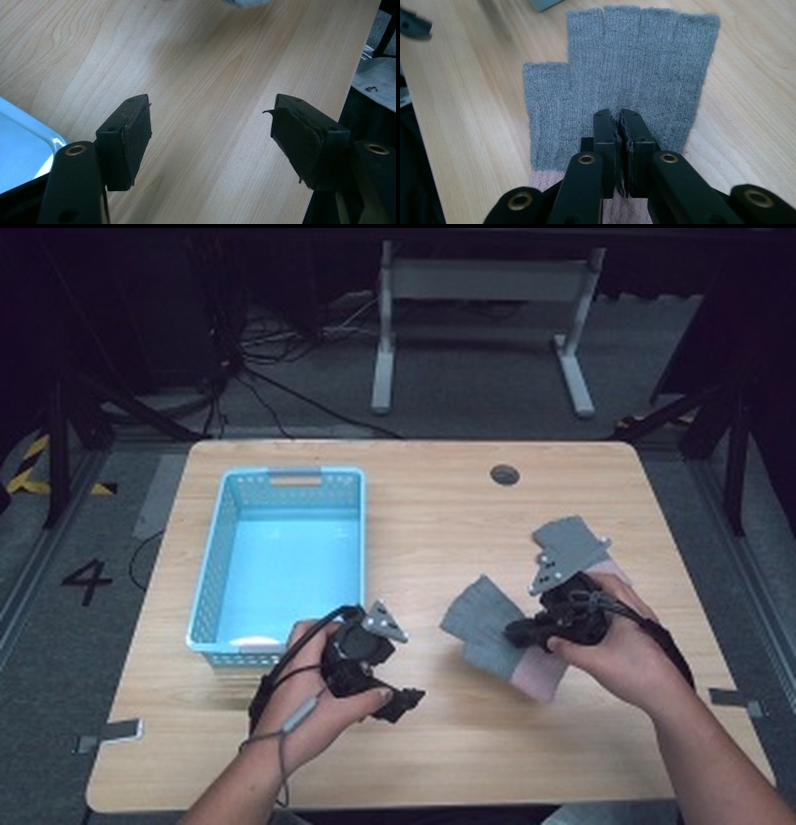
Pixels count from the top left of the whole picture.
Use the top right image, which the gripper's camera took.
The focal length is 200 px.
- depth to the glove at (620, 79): 11.3 centimetres.
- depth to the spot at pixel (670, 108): 11.2 centimetres.
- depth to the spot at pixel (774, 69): 20.1 centimetres.
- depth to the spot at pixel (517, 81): 21.9 centimetres.
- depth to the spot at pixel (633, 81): 11.2 centimetres.
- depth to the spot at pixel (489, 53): 23.3 centimetres.
